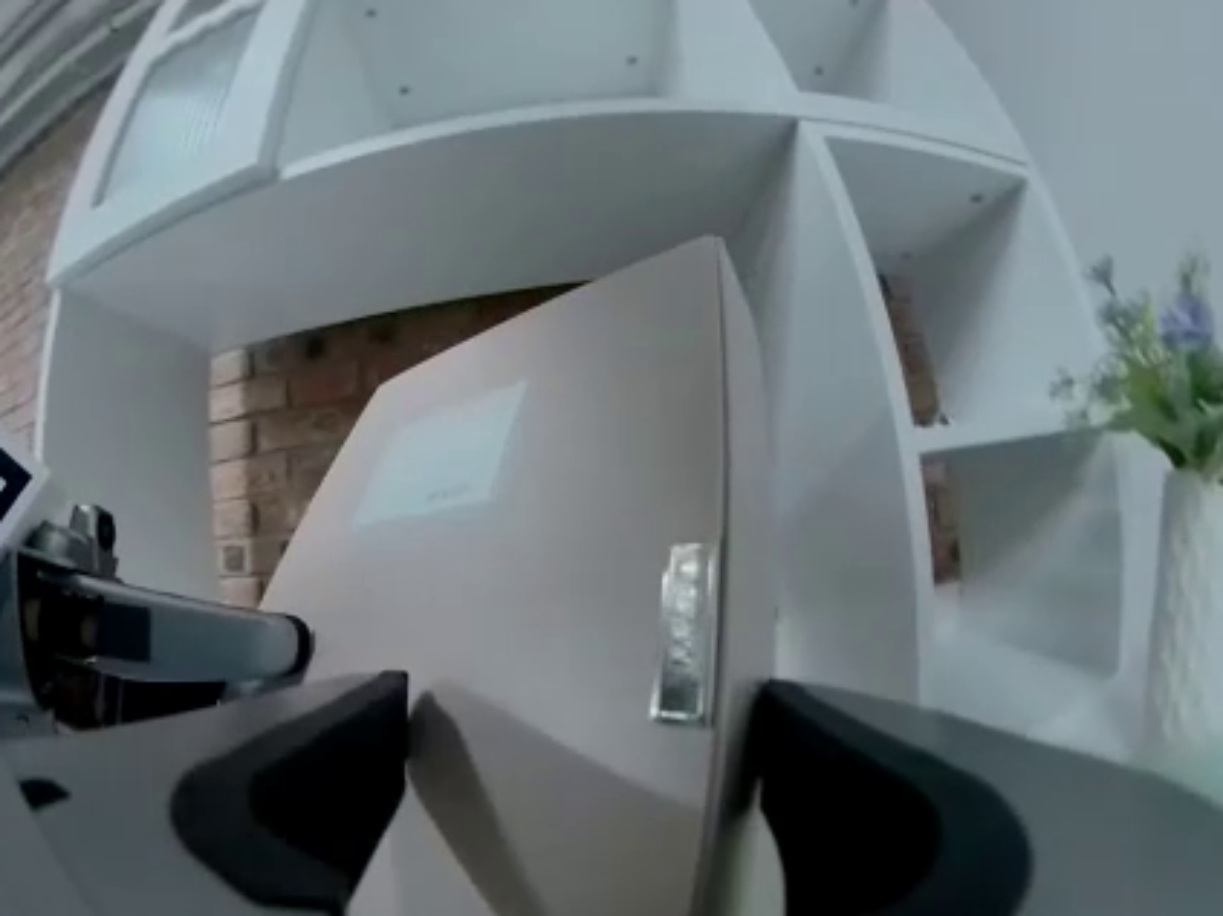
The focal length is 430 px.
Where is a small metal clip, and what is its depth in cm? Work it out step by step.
Location: (686, 631)
Endpoints: (678, 724), (695, 542)
Apparent size = √((695 − 678)² + (724 − 542)²) = 183 px
True size ≈ 3.2 cm
Depth = focal length × true size / apparent size = 430 × 3.2 / 183 = 7.5 cm
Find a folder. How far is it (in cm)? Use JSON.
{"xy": [536, 596], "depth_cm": 9.3}
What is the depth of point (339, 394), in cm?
55.8
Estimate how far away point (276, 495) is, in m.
0.550
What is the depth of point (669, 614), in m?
0.076
